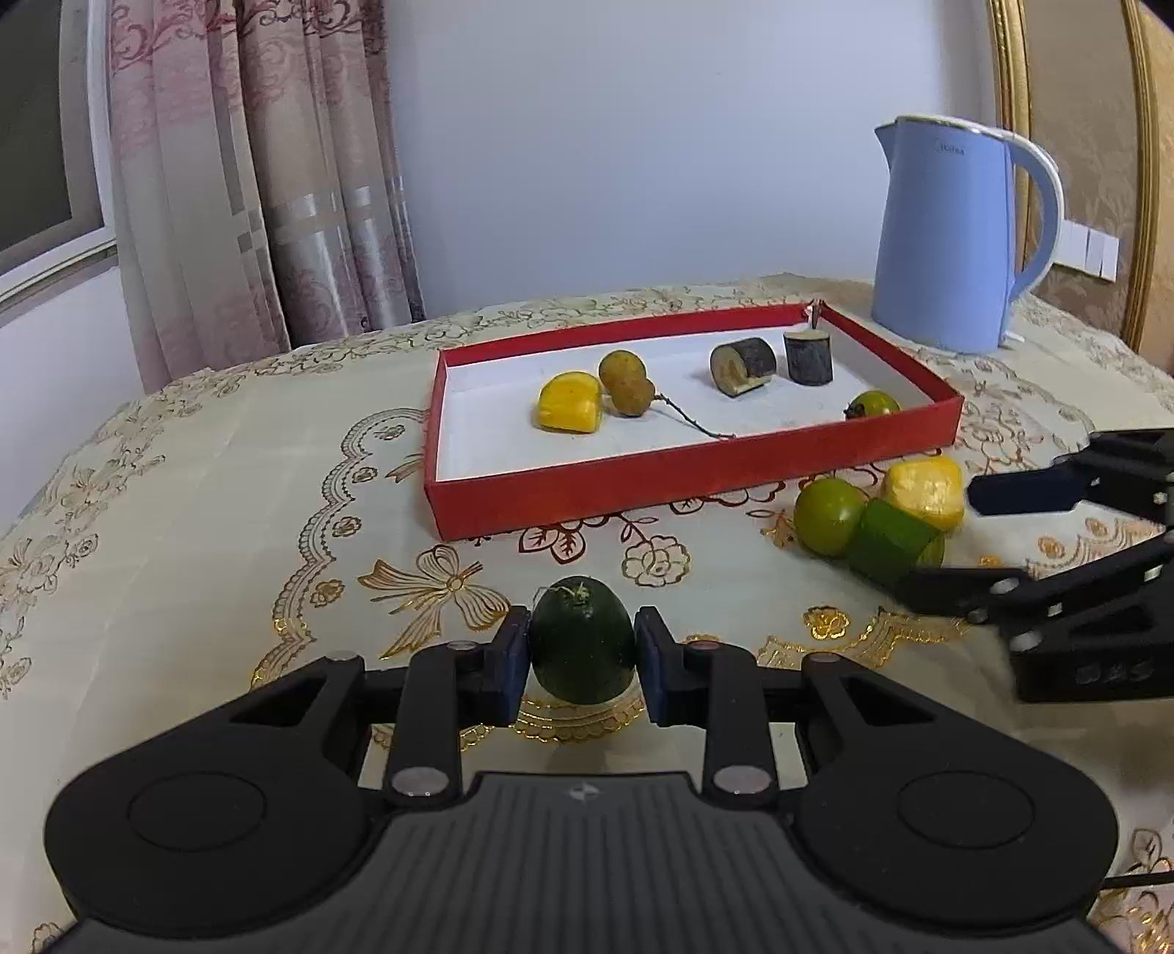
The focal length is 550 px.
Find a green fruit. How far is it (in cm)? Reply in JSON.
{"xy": [580, 627], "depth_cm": 12.8}
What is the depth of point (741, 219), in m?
1.034
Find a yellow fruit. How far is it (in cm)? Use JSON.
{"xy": [572, 395], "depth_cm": 32.6}
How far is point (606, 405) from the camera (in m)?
0.359
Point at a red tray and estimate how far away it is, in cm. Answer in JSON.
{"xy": [523, 492], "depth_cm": 25.0}
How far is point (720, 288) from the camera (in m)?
0.606
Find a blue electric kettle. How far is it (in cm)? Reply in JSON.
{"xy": [947, 282], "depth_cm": 40.8}
